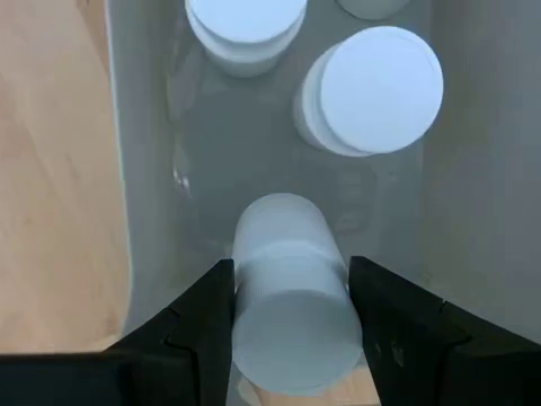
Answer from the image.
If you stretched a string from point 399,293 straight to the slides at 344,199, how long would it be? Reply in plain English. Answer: This photo doesn't show any slides.
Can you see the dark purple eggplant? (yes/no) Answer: No.
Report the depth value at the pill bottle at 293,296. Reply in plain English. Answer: From the lens, the pill bottle at 293,296 is about 8.8 centimetres away.
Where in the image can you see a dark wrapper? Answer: I don't see any dark wrapper in this image.
